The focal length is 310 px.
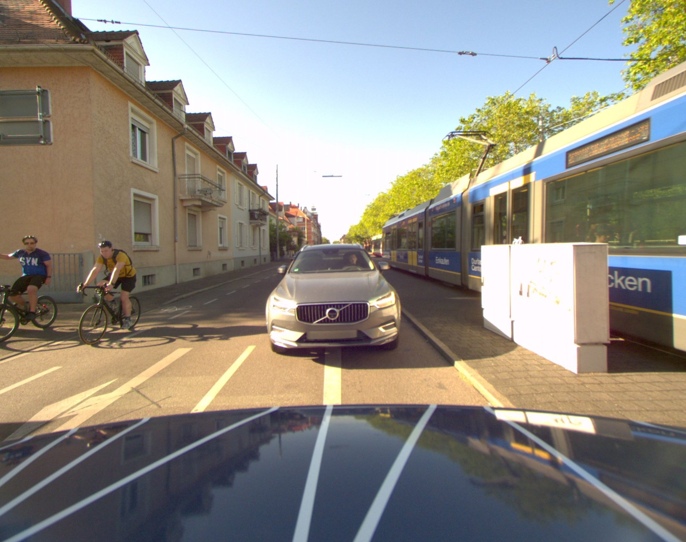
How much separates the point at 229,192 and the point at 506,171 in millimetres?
18648

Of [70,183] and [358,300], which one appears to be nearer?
[358,300]

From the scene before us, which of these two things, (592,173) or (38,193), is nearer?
(592,173)

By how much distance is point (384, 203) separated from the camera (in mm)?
78434

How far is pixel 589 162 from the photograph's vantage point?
14.2 feet

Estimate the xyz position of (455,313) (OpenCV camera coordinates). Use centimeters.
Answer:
(251, 96, 716)

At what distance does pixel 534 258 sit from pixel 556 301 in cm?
61

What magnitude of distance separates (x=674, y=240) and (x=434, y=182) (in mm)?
40585

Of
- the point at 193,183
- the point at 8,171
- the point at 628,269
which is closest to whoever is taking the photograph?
the point at 628,269

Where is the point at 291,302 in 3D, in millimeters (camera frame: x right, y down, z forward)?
(-717, 417, 4121)

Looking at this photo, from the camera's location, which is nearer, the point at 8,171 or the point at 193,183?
the point at 8,171

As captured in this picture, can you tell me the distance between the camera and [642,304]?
3724 mm

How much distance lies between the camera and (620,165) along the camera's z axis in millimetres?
3853

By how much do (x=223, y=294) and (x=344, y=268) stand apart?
22.7 ft

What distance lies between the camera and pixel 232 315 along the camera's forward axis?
316 inches

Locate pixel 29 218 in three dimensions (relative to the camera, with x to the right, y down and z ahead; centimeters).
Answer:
(-951, -158, 870)

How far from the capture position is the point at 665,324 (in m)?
3.48

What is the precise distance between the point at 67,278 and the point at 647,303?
12813 mm

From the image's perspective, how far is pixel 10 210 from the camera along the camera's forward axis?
8661mm

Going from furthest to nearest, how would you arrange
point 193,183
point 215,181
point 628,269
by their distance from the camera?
point 215,181 > point 193,183 > point 628,269

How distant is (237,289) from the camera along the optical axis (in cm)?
1328

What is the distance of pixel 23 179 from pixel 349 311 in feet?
37.1

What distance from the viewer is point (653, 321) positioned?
359cm
